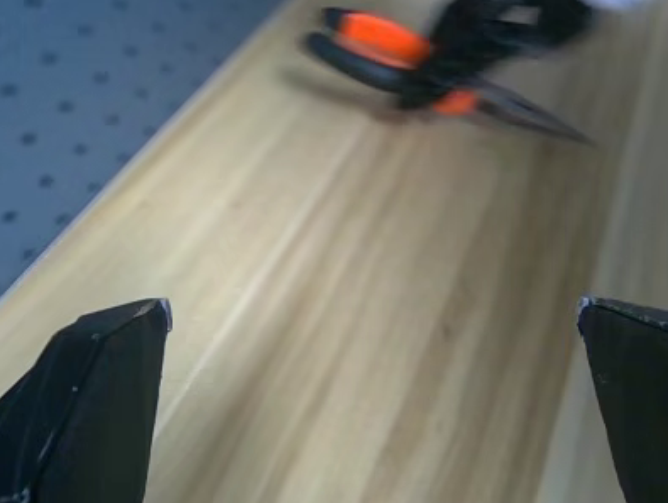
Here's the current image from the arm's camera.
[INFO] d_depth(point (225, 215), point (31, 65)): 0.064 m.
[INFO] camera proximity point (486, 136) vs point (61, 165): Point (61, 165).
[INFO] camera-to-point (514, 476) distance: 0.246 m.
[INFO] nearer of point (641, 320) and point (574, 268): Point (641, 320).
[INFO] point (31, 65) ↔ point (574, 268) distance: 0.247 m.
